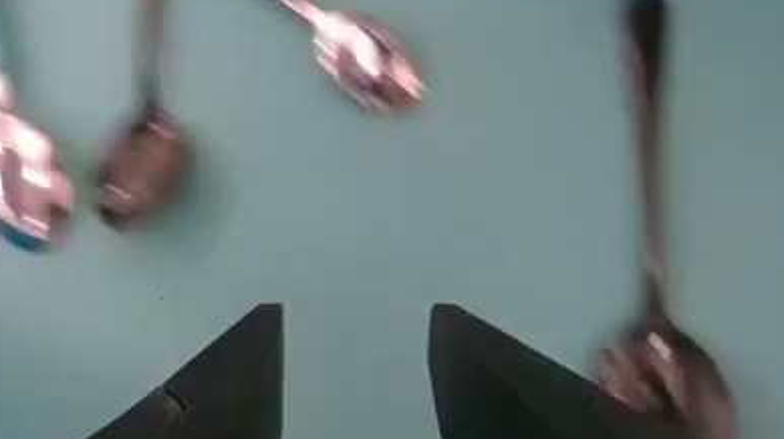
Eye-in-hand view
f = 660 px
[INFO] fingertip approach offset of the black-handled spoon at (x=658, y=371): 8 cm
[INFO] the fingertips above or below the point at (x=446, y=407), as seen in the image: above
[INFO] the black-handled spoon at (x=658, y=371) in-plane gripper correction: right by 10 cm, down by 6 cm
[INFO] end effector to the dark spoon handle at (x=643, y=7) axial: 14 cm
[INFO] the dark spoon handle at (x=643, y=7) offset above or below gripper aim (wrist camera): up by 5 cm
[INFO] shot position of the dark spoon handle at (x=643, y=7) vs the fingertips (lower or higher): higher
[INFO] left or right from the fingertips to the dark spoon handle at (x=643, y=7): right
